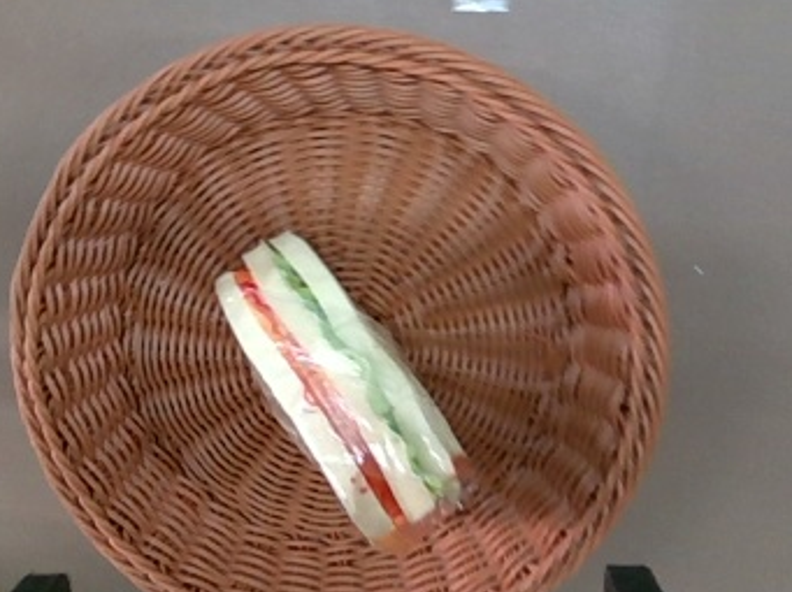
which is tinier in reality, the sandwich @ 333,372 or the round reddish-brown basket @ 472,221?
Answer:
sandwich
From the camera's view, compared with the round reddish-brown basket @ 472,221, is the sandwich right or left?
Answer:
left
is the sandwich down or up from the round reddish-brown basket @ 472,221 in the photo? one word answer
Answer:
down
